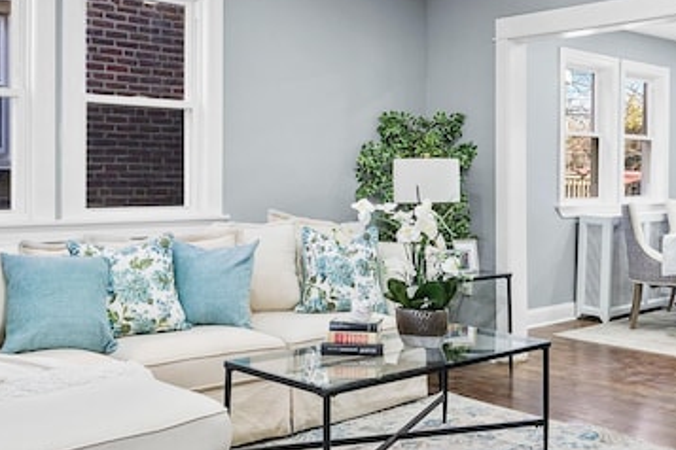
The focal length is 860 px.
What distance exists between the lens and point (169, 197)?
476cm

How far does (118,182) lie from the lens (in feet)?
15.0

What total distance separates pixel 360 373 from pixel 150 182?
84.2 inches

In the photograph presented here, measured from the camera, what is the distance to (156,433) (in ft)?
8.42

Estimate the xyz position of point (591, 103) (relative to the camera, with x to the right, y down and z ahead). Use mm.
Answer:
(2159, -1036, 7108)

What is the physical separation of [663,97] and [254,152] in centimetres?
444

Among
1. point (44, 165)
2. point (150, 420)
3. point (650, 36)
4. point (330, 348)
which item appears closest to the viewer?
point (150, 420)

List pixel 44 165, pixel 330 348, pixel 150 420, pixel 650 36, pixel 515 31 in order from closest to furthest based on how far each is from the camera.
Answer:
pixel 150 420 → pixel 330 348 → pixel 44 165 → pixel 515 31 → pixel 650 36

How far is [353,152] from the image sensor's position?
5448 mm

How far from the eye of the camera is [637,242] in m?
6.35

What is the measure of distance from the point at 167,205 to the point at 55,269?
49.6 inches

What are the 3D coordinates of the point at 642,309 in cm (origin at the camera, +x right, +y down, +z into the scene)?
(250, 70, 693)

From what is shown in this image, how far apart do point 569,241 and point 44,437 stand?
5.00 metres

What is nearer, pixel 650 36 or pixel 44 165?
pixel 44 165

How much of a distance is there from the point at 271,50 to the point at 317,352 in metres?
2.23

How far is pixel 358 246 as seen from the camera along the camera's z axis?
176 inches

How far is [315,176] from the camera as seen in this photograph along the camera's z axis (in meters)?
5.25

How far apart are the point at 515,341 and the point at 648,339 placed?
281 cm

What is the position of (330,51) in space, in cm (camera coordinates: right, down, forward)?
(-5, -107, 528)

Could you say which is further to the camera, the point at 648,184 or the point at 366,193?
the point at 648,184

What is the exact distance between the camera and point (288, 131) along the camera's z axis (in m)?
5.10

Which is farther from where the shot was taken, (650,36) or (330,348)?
(650,36)

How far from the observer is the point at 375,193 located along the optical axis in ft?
17.9
